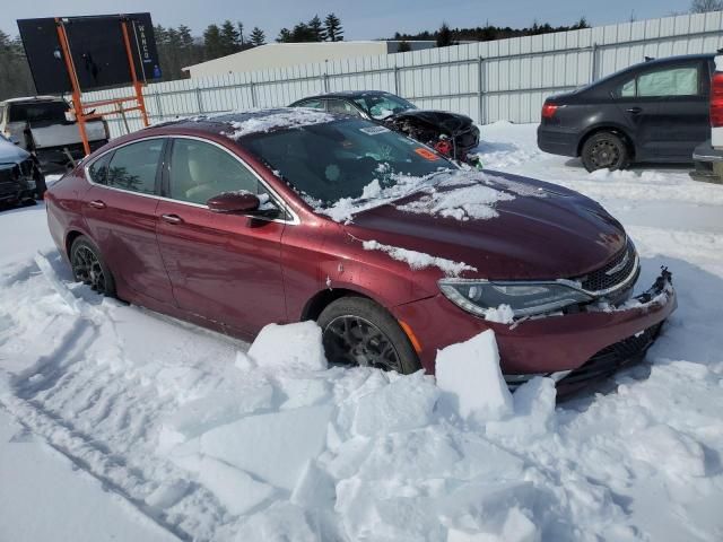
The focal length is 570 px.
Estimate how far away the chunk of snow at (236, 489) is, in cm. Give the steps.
Opposite edges: (201, 460), (271, 497)
Physical size ≈ 34.1 cm
Size in pixels = sqrt((271 - 201)^2 + (497 - 460)^2) = 79 px
Distance from the camera = focal length * physical size / size in pixels = 570 * 34.1 / 79 = 246.0 cm
